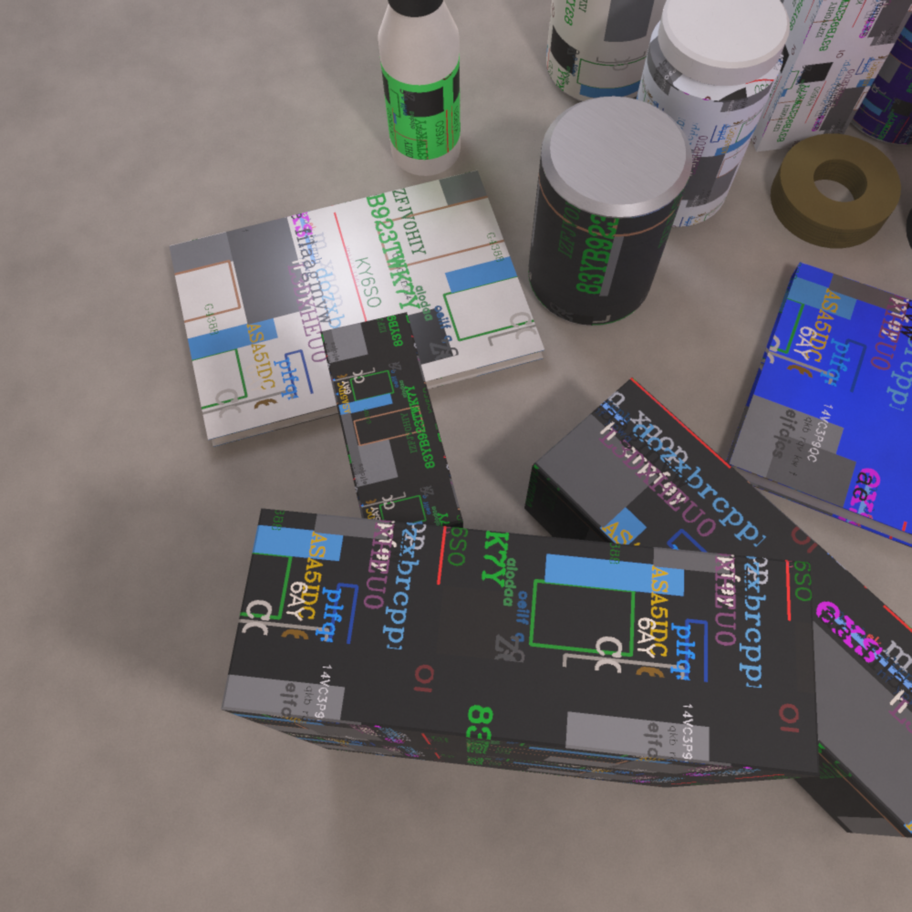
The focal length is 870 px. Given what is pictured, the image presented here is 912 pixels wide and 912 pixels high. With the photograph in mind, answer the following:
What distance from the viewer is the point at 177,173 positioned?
55.9cm

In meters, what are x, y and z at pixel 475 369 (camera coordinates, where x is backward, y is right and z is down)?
(-0.497, 0.011, -0.049)

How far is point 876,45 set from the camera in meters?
0.49

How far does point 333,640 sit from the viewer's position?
24.9cm

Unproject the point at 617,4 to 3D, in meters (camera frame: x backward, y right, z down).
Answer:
(-0.497, 0.093, -0.258)

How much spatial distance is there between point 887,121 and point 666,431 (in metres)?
0.29

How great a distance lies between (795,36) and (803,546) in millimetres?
293

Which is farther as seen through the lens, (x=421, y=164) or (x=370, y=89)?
(x=370, y=89)

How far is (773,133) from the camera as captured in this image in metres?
0.54

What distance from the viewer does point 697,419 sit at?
0.49 m

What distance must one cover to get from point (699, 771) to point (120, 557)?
1.062ft

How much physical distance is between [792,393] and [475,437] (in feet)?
0.58

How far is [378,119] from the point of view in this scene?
22.55 inches

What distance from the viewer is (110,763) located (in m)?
0.43

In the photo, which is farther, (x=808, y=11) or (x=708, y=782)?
(x=808, y=11)

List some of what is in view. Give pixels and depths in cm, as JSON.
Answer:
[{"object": "box", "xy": [527, 652], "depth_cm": 24.7}]

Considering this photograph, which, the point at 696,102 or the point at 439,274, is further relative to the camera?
the point at 439,274

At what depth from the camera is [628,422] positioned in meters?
0.42
